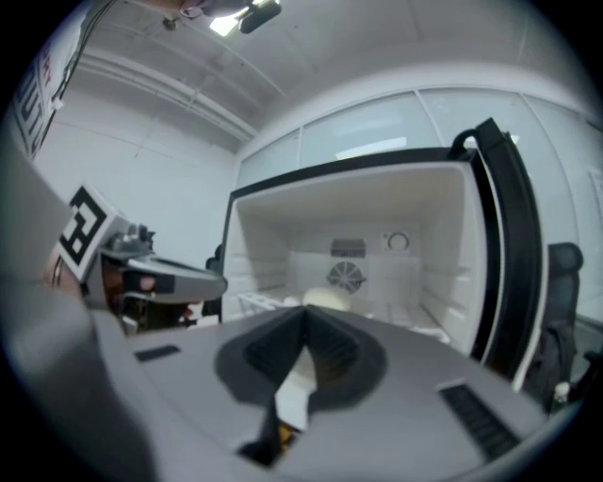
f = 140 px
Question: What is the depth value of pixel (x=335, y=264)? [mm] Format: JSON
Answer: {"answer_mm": 347}

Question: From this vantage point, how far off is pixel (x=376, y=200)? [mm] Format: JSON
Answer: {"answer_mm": 201}

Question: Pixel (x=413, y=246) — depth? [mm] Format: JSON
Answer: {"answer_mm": 263}

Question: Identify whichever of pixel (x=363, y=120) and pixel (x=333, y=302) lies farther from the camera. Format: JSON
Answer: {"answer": "pixel (x=363, y=120)"}

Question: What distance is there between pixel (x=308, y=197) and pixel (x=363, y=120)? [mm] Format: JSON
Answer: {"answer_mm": 1165}

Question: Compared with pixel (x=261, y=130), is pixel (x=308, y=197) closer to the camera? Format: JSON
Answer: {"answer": true}

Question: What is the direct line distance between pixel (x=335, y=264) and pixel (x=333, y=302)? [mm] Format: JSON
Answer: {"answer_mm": 160}

